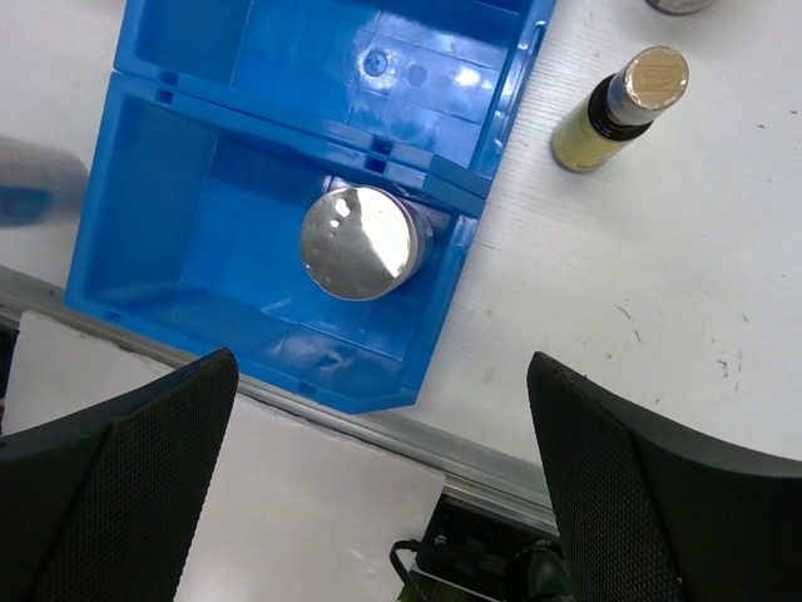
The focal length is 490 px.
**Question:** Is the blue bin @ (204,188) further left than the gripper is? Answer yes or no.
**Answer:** Yes.

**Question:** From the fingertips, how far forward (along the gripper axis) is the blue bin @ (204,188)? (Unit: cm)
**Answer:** 25.2 centimeters.

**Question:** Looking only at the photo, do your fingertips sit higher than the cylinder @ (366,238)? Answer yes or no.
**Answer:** No.

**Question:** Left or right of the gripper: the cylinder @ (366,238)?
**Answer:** Left.

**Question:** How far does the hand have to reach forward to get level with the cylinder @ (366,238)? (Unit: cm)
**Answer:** 9.8 centimeters.

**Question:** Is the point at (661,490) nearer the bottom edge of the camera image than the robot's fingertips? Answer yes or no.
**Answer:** Yes.

